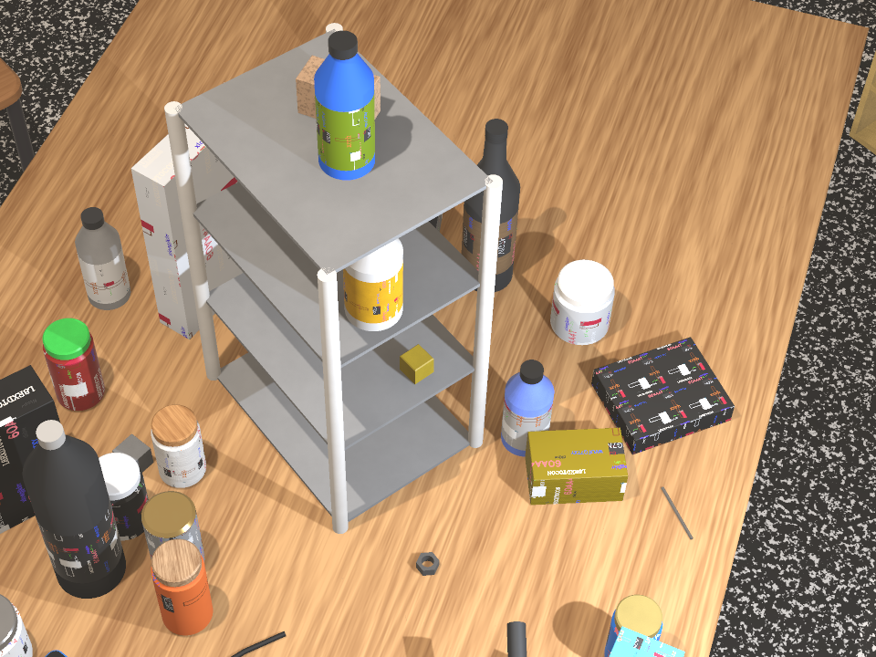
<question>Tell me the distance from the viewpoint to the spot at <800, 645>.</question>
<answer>Depth: 9.1 ft.</answer>
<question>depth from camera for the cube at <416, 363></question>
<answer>The cube at <416, 363> sits about 6.6 ft away.</answer>
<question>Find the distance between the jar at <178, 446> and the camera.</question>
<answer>The jar at <178, 446> sits about 6.8 ft away.</answer>
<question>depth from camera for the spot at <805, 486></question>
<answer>Estimated at 9.8 ft.</answer>
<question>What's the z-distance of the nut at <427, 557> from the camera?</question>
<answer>Roughly 6.8 ft from the viewpoint.</answer>
